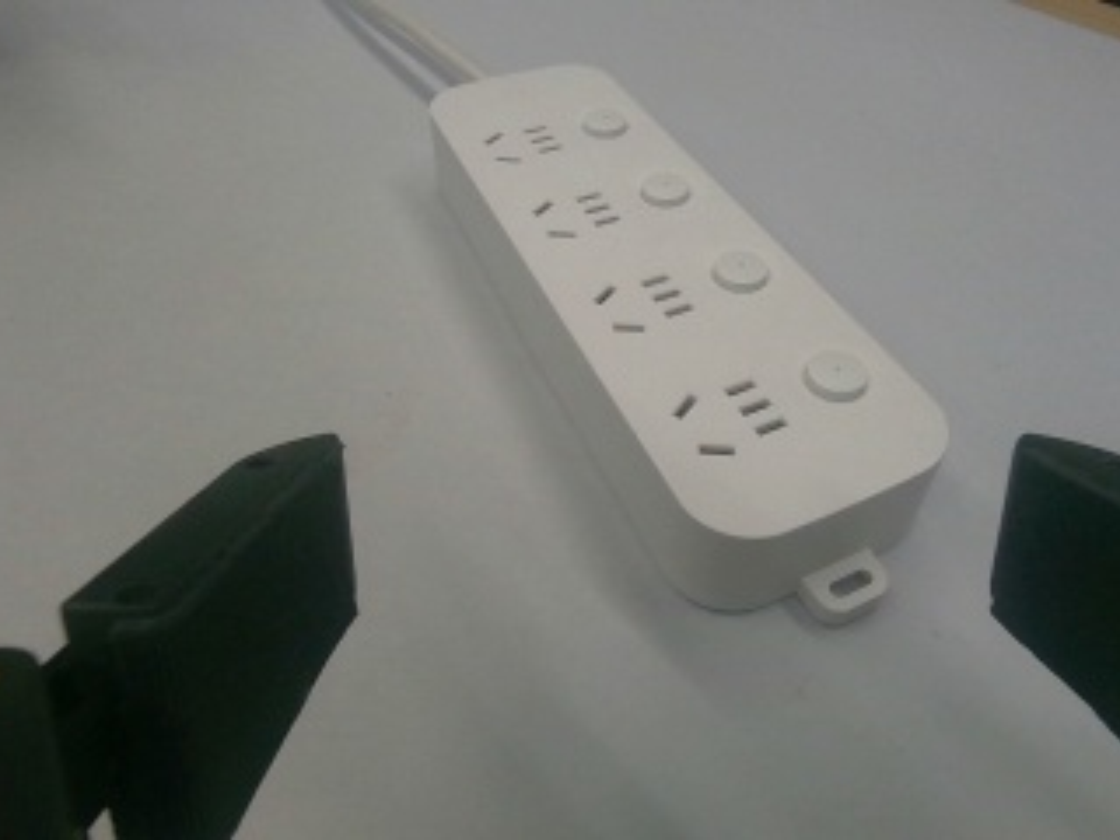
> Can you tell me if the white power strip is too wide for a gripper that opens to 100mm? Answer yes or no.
No.
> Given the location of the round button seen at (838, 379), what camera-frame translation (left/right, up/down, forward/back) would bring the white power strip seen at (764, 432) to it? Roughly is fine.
Right: 19mm, up: 12mm, forward: 7mm.
